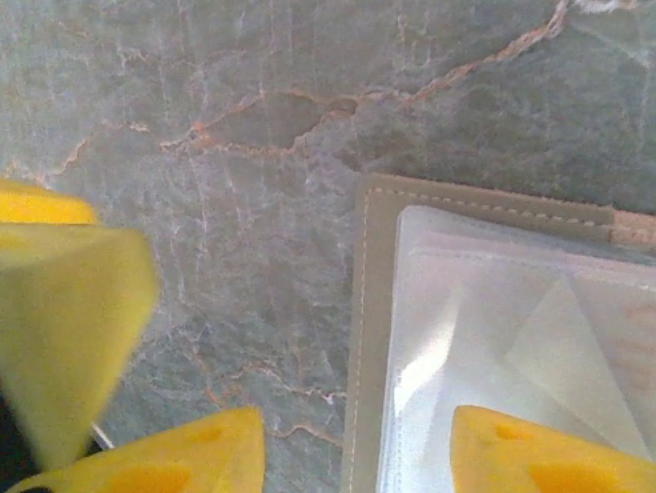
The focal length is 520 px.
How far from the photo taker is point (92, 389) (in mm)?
84

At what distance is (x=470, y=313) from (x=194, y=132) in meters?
0.123

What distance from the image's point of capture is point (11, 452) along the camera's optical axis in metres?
0.073

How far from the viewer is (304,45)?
141 mm

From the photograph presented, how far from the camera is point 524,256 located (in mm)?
93

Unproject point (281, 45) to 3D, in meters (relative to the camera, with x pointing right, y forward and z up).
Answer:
(-0.013, 0.146, 0.057)

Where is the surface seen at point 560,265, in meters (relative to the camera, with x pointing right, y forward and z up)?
(0.041, 0.089, -0.003)

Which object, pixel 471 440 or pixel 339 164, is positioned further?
pixel 339 164

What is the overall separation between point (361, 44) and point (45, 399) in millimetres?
101

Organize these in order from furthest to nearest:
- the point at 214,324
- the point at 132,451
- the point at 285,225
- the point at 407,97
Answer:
the point at 214,324
the point at 285,225
the point at 407,97
the point at 132,451

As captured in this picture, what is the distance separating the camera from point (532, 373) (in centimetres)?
9.5

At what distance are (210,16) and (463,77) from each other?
0.308 feet

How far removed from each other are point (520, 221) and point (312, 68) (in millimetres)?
71

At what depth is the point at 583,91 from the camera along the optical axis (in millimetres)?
95

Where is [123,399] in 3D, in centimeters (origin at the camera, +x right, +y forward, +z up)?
(-10.4, 27.0, -7.7)

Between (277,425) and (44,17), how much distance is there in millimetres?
219

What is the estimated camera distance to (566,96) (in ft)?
0.318

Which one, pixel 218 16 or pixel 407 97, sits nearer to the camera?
pixel 407 97

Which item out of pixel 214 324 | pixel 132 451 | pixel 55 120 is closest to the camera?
pixel 132 451

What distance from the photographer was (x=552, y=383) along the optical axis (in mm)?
93

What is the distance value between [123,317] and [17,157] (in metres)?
0.270

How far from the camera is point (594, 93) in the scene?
0.306 feet

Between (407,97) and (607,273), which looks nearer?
(607,273)
